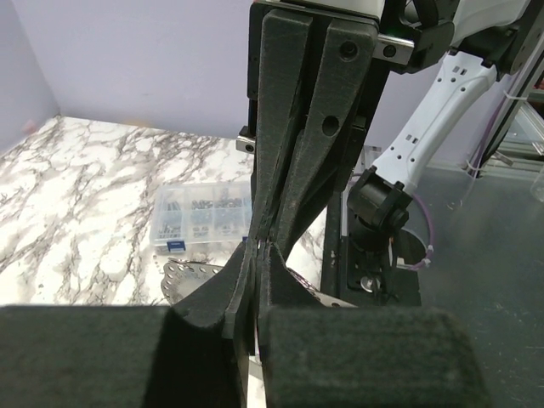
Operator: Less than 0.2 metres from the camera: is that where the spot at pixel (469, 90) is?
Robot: no
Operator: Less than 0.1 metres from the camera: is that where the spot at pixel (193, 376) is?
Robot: yes
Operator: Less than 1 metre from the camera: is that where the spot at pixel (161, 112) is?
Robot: yes
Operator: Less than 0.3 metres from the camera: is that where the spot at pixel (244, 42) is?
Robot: no
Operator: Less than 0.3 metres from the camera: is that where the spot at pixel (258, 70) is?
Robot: yes
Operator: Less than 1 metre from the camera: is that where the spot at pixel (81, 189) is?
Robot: yes
